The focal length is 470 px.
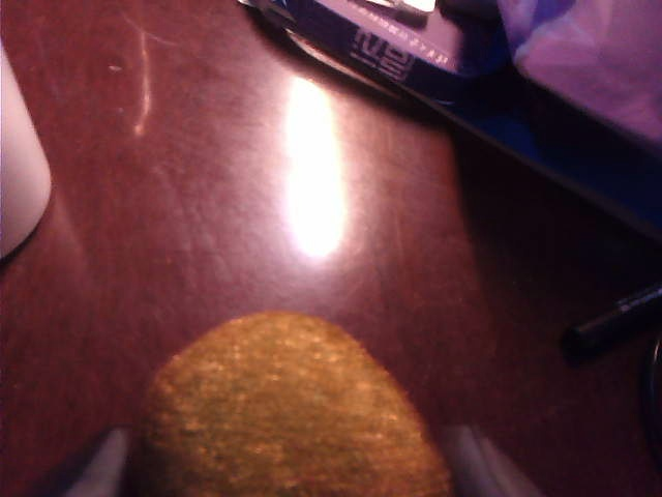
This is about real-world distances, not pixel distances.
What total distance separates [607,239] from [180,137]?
176 mm

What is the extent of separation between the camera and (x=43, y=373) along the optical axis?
0.120m

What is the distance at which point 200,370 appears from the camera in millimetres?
89

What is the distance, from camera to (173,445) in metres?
0.082

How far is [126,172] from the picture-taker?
0.153 metres

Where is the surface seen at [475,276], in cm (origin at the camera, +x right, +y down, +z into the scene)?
(5.0, 1.1, 17.2)

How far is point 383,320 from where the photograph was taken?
15.3cm

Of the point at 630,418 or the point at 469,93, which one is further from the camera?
the point at 469,93

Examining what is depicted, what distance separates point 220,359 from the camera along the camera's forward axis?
9.1 cm

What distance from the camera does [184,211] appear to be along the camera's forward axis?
0.152 meters

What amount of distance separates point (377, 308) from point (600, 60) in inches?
4.55

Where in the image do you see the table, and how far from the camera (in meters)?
(311,185), 0.170 meters

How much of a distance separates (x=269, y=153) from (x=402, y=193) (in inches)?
2.07

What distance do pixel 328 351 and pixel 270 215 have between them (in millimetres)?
76

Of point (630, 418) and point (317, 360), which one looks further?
point (630, 418)

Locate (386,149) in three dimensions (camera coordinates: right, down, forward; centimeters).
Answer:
(2.0, -3.9, 18.9)

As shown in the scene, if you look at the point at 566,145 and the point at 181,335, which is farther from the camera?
the point at 566,145

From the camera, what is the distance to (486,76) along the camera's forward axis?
20.4 centimetres
